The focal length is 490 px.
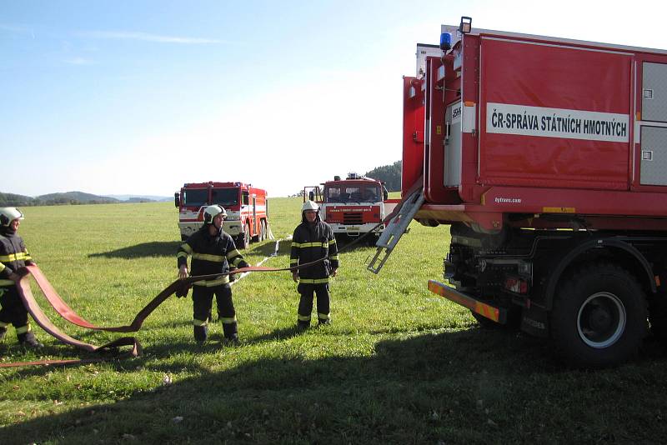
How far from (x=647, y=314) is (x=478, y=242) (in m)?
1.97

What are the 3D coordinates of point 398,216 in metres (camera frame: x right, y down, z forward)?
(0.81, -0.08, 6.12)

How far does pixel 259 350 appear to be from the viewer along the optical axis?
6008 mm

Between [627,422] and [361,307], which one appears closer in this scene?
[627,422]

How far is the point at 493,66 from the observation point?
4953 millimetres

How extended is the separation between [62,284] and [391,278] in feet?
24.8

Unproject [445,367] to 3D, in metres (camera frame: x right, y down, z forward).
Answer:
(1.23, 1.58, 5.40)

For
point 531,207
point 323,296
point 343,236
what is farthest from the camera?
point 343,236

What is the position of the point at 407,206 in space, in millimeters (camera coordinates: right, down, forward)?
(936, -206, 6258)

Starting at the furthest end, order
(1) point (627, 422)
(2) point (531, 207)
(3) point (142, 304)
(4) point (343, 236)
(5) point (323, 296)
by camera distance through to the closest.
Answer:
(4) point (343, 236), (3) point (142, 304), (5) point (323, 296), (2) point (531, 207), (1) point (627, 422)

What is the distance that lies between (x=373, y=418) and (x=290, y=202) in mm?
68307

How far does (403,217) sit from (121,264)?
1182 centimetres

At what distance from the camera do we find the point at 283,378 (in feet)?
16.7

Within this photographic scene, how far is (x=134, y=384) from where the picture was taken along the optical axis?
498 centimetres

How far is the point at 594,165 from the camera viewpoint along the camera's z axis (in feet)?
17.0

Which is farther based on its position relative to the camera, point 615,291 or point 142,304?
point 142,304

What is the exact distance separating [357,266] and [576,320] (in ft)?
27.0

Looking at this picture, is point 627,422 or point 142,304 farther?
point 142,304

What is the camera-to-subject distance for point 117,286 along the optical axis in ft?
36.2

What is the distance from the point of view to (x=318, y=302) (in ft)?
23.8

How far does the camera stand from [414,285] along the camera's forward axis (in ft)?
33.3

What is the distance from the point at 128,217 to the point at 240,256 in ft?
157

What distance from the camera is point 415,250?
1661cm
